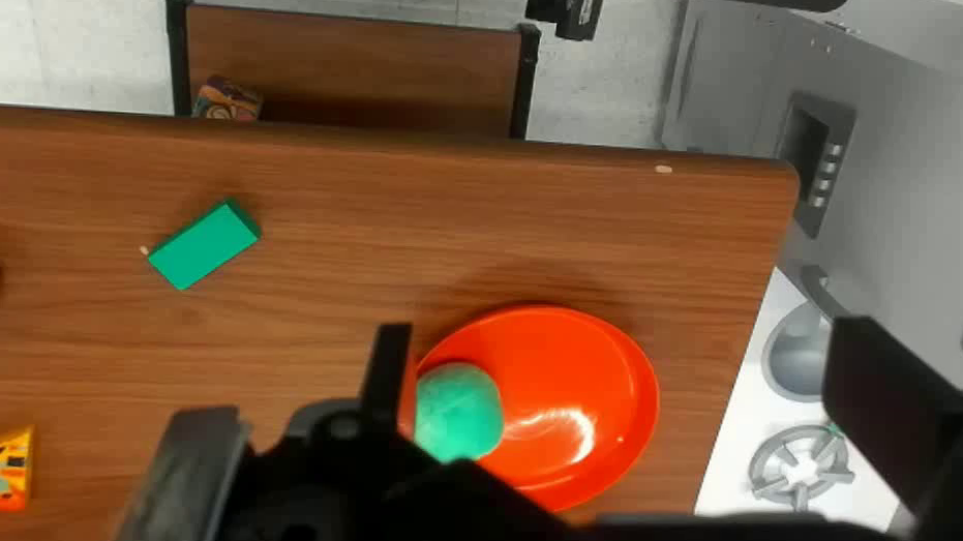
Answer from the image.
Cutting the print down the middle and keeping only the left piece, would you still have most of the green block at pixel column 204, row 244?
Yes
If you covered the half of the photo that doesn't show the green block at pixel column 204, row 244, which half would stay visible, right or left?
Left
